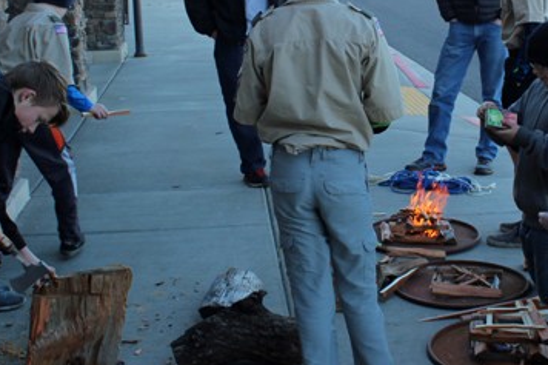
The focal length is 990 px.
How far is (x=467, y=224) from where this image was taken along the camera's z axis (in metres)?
6.17

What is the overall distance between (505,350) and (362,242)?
102 centimetres

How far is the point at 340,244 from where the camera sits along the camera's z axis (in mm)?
3763

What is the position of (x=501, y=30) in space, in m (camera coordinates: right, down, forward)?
(1.67, -1.12, 7.14)

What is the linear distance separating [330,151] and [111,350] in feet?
4.72

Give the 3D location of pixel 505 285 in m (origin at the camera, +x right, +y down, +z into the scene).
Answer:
(1.21, 0.54, 5.12)

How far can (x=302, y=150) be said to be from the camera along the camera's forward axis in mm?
3691

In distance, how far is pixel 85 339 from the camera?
14.5 feet

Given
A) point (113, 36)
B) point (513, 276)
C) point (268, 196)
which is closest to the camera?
point (513, 276)

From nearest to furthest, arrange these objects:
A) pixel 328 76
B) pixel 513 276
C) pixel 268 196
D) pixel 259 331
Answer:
pixel 328 76 → pixel 259 331 → pixel 513 276 → pixel 268 196

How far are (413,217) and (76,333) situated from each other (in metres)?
2.29

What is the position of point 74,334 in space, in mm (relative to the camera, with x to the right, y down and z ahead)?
(-837, 641, 4374)

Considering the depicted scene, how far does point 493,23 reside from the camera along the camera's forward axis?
709 centimetres

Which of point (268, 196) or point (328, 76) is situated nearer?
point (328, 76)

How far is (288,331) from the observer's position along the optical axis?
14.2 feet

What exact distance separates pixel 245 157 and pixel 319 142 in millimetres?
3610

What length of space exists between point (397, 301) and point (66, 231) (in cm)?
202

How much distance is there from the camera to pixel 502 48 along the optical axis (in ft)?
23.7

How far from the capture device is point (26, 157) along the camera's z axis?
8136mm

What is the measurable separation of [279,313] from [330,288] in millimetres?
1086

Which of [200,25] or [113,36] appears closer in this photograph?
[200,25]

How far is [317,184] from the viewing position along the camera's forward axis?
3681 millimetres
